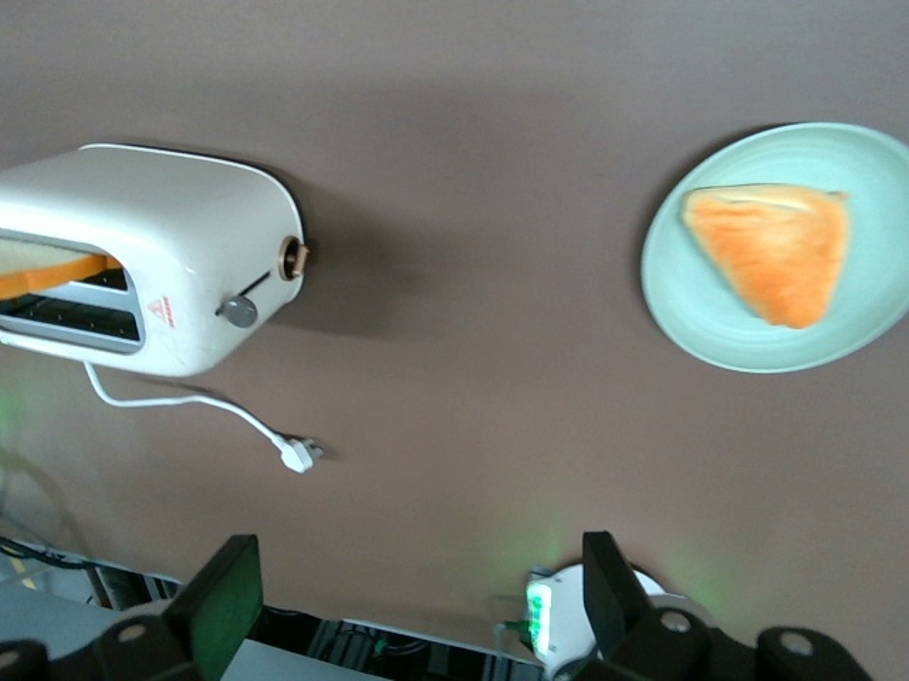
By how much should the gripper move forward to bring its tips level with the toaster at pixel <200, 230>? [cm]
About 23 cm, forward only.
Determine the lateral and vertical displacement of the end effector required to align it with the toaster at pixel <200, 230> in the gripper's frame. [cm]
It's 17 cm to the left and 10 cm up.
